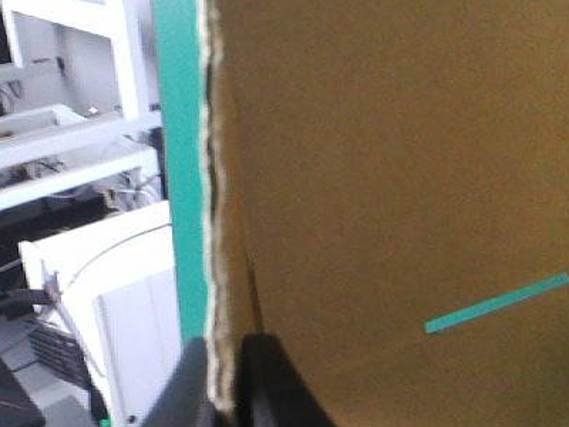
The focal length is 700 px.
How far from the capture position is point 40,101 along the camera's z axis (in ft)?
9.36

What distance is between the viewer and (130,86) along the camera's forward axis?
6.799 feet

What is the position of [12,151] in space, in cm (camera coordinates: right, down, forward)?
(-74.6, -17.0, 187.9)

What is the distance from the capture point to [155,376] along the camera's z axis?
5.336ft

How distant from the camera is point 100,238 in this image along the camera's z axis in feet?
5.91

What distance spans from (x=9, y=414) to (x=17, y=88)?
176.6 centimetres

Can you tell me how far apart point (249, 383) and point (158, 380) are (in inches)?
63.08

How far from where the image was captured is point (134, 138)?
87.39 inches

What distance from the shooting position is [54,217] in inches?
103.65

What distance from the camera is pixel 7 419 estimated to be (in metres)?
1.48

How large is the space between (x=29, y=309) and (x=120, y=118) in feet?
2.07

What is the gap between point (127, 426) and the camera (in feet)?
5.26

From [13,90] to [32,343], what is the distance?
141.5 centimetres

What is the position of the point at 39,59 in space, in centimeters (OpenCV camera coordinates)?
(-97.6, -61.6, 273.4)

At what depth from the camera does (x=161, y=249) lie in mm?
1721

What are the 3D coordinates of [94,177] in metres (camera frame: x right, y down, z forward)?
(-0.559, -0.107, 2.036)
